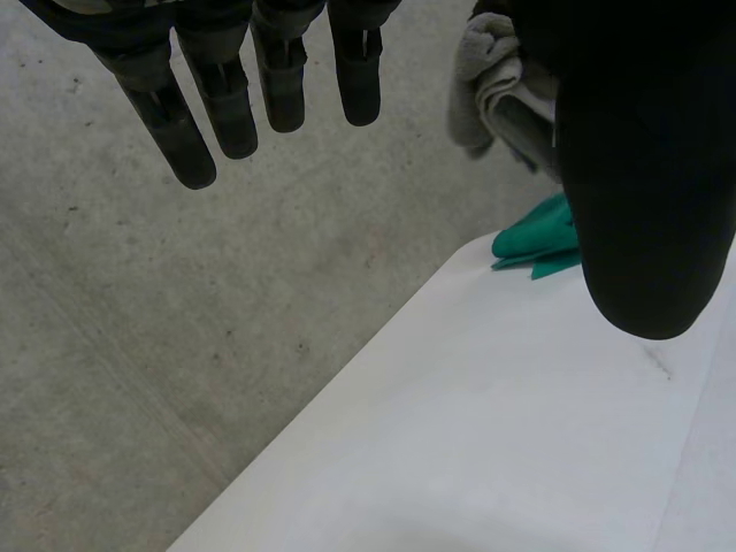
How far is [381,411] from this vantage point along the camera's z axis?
1.769ft

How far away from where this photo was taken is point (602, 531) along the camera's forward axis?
0.838 feet

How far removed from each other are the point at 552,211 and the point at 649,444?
0.36 m

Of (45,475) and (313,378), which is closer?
(45,475)

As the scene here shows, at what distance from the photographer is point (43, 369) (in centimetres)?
54.4

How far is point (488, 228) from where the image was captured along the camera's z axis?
103.8cm

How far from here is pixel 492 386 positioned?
1.446ft

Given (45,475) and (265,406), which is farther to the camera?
(265,406)

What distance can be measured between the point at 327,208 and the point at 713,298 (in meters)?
0.59

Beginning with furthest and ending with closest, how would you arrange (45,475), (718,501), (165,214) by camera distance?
(165,214) > (45,475) > (718,501)

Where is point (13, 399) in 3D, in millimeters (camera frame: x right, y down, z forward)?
(-416, 140, 523)

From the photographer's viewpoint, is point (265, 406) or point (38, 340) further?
point (265, 406)

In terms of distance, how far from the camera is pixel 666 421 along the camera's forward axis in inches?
11.49

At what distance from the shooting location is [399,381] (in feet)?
1.90

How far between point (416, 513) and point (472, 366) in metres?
0.19

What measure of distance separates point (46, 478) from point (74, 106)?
1.576ft

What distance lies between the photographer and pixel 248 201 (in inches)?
28.66

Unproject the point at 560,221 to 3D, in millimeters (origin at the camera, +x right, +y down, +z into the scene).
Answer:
(234, -72, 550)

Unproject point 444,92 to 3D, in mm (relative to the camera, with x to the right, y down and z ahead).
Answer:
(173, -432, 1036)

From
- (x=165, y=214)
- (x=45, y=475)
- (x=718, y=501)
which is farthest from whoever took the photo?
(x=165, y=214)

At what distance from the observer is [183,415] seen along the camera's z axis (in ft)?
2.03

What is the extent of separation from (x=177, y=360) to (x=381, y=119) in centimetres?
60.2

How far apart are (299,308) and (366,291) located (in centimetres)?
13.7
